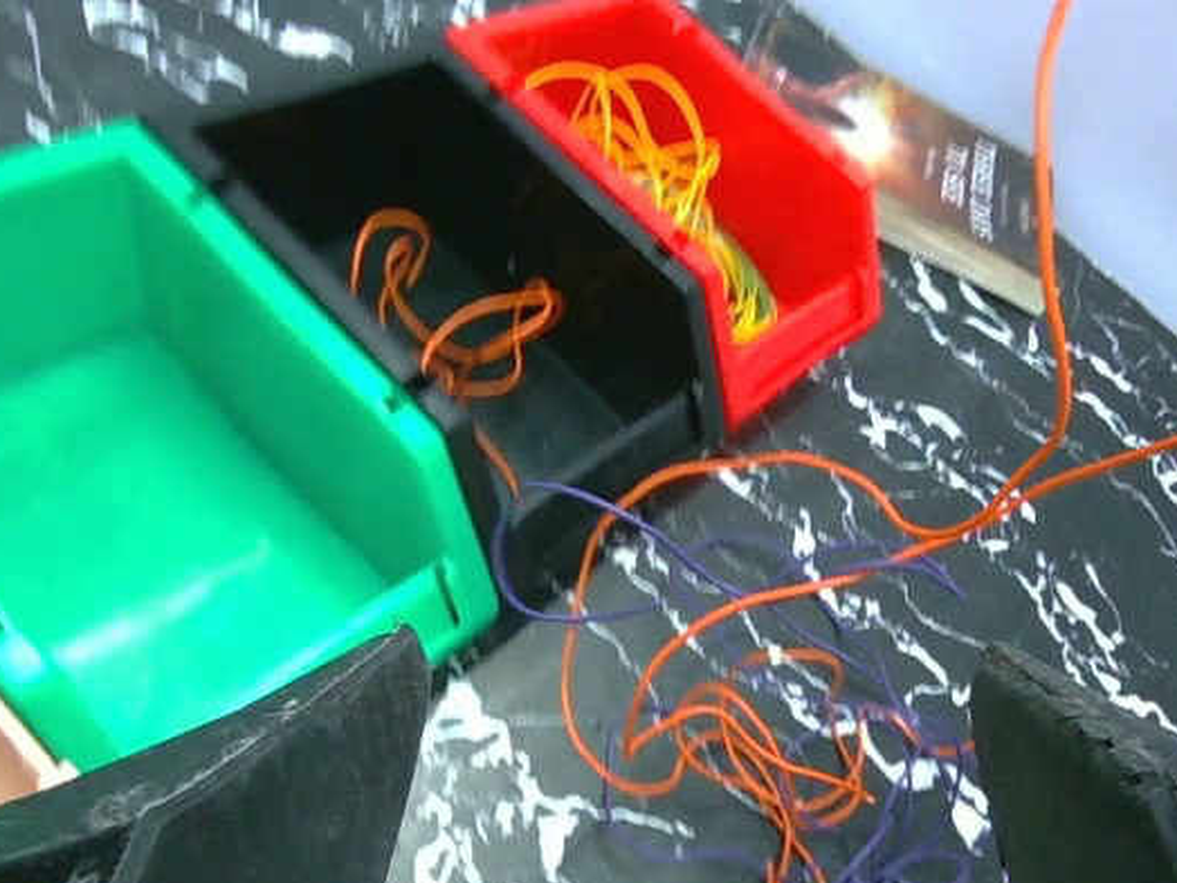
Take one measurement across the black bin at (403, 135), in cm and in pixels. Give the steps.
Actual size ≈ 17.4 cm
Opposite edges: (328, 83), (642, 476)
Size in pixels = √((642 − 328)² + (476 − 83)²) = 503 px
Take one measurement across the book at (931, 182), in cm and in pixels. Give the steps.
Actual size ≈ 20.1 cm
Opposite edges: (744, 61), (1036, 250)
Size in pixels = √((1036 − 744)² + (250 − 61)²) = 348 px
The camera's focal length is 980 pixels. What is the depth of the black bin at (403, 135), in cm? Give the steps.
Distance = focal length × actual size ÷ size in pixels = 980 × 17.4 ÷ 503 = 33.9 cm
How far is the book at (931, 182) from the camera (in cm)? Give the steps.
Distance = focal length × actual size ÷ size in pixels = 980 × 20.1 ÷ 348 = 56.6 cm
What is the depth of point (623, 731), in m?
0.339
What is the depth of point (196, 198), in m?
0.288
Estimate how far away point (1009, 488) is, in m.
0.473
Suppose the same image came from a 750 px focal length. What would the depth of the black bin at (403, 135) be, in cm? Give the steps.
Distance = focal length × actual size ÷ size in pixels = 750 × 17.4 ÷ 503 = 25.9 cm
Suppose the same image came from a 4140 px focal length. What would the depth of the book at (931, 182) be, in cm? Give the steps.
Distance = focal length × actual size ÷ size in pixels = 4140 × 20.1 ÷ 348 = 239.1 cm
